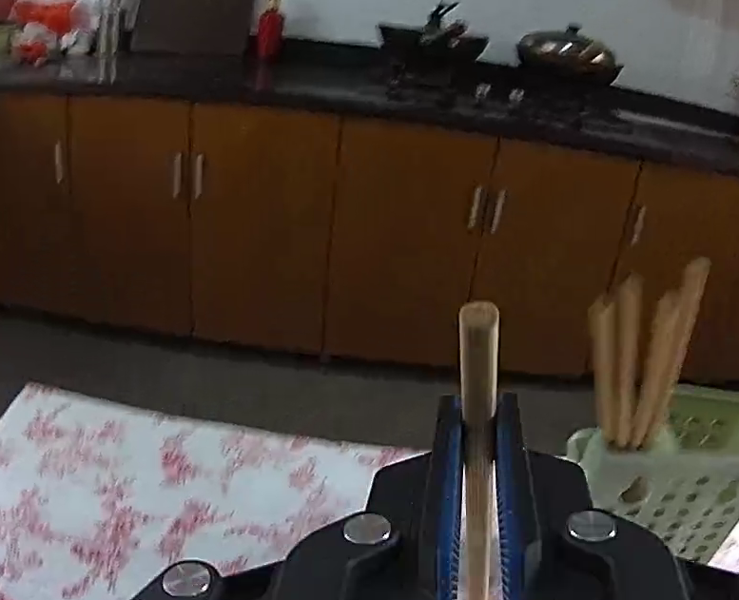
How much farther than the floral tablecloth at 102,505 is the surface at 412,80 from the camera?
A: 2.03 meters
B: 1.15 meters
C: 0.37 meters
D: 0.66 meters
B: 1.15 meters
What distance separates the surface at 54,165 from the camera?
A: 0.70 meters
B: 1.43 meters
B: 1.43 meters
Taking depth into account, what's the distance between the surface at 438,333 and the wooden chopstick at 479,358?
A: 1.50 meters
B: 0.91 meters
A: 1.50 meters
Could you work out the distance between the pale green perforated holder at 672,491 and the floral tablecloth at 102,505?
A: 0.39 meters
B: 0.26 meters
A: 0.39 meters
farther from camera: the surface at 439,371 or the pale green perforated holder at 672,491?
A: the surface at 439,371
B: the pale green perforated holder at 672,491
A: the surface at 439,371
Tell me which of the surface at 221,466 and the wooden chopstick at 479,358 sits nearer to the lens.
A: the surface at 221,466
B: the wooden chopstick at 479,358
B: the wooden chopstick at 479,358
From the camera, how far is the surface at 533,173?
A: 0.64 meters
B: 1.38 meters
C: 0.94 meters
B: 1.38 meters
